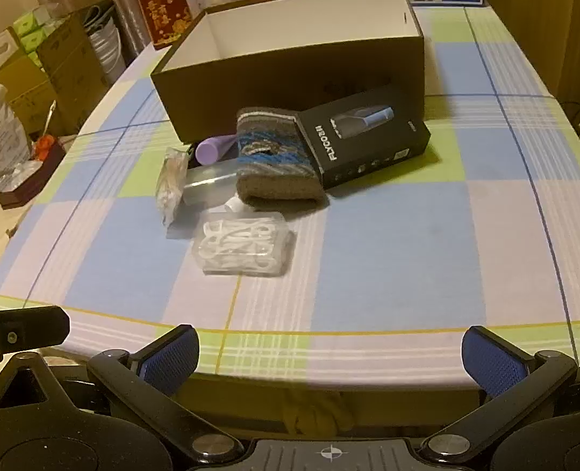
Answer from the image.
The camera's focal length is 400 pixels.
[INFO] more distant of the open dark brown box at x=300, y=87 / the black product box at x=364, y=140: the open dark brown box
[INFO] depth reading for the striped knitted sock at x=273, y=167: 39.3 centimeters
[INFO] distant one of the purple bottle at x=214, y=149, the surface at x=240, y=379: the purple bottle at x=214, y=149
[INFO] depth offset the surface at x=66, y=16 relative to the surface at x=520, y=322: 100.9 centimeters
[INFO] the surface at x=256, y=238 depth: 35.5 centimeters
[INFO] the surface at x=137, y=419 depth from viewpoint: 6.7 centimeters
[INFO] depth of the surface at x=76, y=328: 38.3 centimeters
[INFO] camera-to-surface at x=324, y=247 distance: 35.4 centimeters
